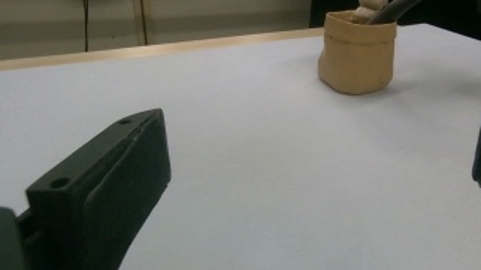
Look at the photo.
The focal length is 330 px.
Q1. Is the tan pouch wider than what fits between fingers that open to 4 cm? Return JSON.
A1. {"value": true}

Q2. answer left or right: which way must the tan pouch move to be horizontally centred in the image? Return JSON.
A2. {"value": "left"}

